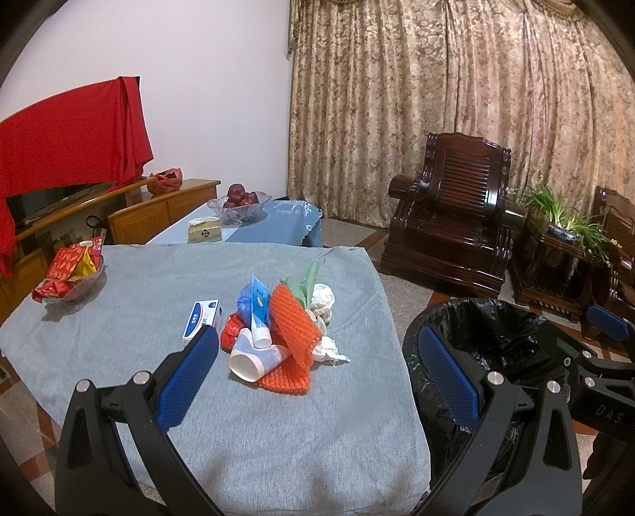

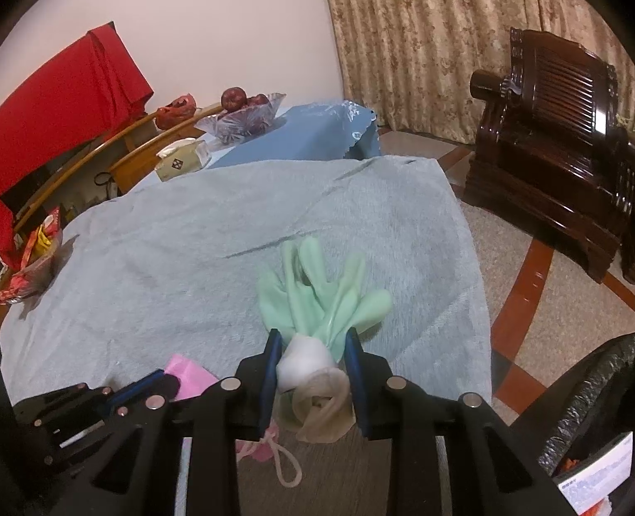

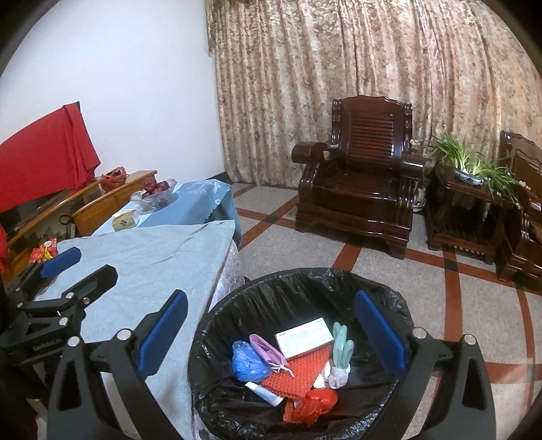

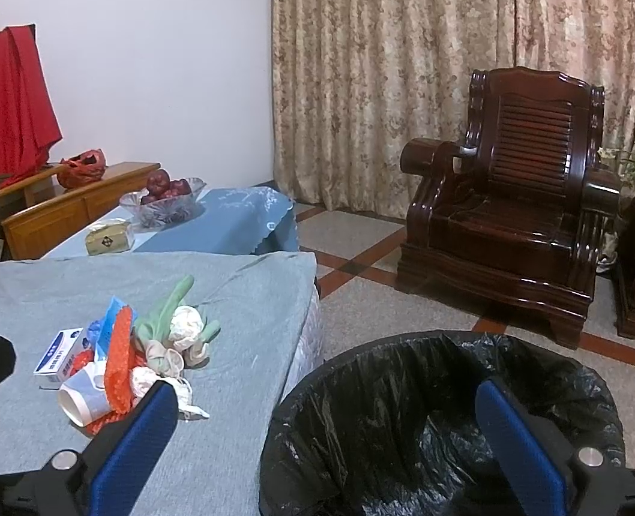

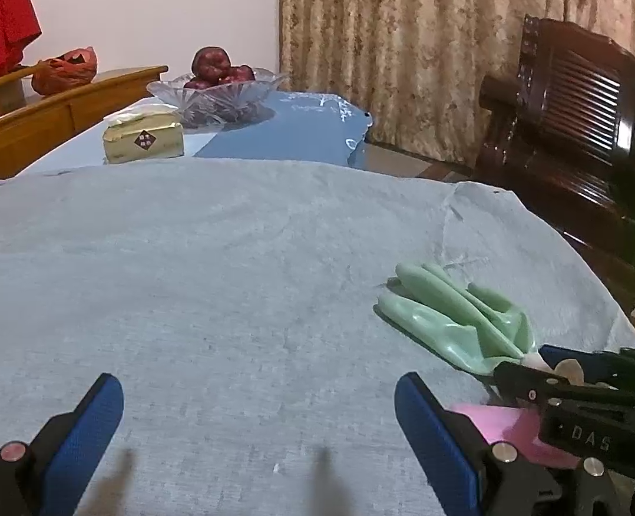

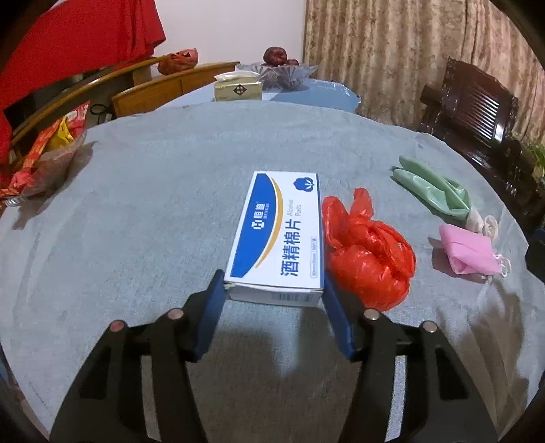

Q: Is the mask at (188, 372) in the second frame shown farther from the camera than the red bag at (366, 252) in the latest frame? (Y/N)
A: Y
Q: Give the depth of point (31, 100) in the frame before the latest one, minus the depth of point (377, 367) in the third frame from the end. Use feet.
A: 1.6 feet
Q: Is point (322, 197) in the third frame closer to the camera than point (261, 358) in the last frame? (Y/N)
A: N
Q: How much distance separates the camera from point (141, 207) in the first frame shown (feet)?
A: 3.7 feet
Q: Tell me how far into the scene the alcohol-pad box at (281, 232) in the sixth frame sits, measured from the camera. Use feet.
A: 0.4 feet
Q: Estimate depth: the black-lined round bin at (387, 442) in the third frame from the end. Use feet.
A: 1.3 feet
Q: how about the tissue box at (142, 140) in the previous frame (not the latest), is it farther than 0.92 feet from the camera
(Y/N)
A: Y
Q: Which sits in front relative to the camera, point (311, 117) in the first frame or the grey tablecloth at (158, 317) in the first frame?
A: the grey tablecloth at (158, 317) in the first frame
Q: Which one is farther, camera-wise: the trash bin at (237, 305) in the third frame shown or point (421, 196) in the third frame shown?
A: point (421, 196) in the third frame shown
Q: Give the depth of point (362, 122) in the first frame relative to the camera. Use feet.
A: 6.7 feet
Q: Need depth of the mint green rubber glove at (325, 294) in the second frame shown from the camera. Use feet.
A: 0.5 feet
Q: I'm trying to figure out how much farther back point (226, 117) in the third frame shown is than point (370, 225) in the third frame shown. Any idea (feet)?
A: 4.0 feet
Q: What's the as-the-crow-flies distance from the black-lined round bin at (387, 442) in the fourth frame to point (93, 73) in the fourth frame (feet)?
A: 7.0 feet
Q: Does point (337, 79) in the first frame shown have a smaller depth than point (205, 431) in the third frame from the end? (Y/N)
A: N
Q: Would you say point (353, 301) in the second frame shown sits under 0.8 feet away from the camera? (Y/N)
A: Y
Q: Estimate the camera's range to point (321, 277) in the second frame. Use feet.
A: 0.5 feet
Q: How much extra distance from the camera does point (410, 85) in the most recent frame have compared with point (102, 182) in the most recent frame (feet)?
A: 3.5 feet
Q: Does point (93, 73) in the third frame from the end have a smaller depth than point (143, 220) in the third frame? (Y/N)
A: N
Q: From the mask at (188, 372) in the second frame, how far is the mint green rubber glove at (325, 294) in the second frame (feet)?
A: 0.3 feet
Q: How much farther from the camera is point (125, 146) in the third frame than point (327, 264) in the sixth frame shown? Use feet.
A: 4.6 feet
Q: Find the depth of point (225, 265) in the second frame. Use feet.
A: 0.8 feet
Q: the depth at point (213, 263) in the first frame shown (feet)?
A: 2.1 feet
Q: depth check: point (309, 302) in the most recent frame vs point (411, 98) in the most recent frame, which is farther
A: point (411, 98) in the most recent frame
